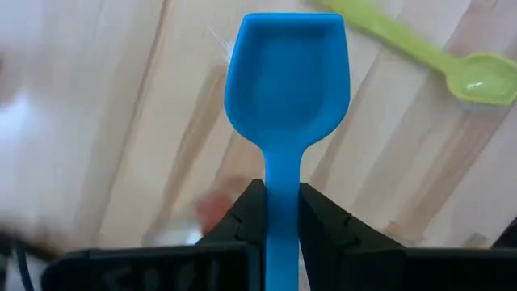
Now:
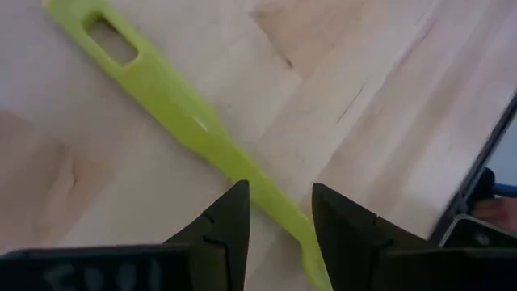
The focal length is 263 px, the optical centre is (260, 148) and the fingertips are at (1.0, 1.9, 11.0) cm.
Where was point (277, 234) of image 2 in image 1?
[427, 73]
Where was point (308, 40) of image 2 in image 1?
out of view
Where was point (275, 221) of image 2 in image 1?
[423, 59]
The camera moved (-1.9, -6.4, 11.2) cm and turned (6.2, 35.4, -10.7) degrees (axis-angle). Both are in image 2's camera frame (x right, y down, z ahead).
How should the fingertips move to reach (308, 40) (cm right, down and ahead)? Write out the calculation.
In image 1: out of view, so can't triangulate
Depth ≈ 14.0 cm
Right of the camera = (x − centre x) × depth ÷ focal length = (308 − 260) × 14.0 ÷ 263 = 2.6 cm
Down from the camera = (y − centre y) × depth ÷ focal length = (40 − 148) × 14.0 ÷ 263 = -5.7 cm
Offset = (right, down, depth) − fingertips = (2.6, -5.7, 14.0) − (1.0, 1.9, 11.0) = (1.6, -7.6, 3.0) cm
Would closing now pinch that exact spot? no
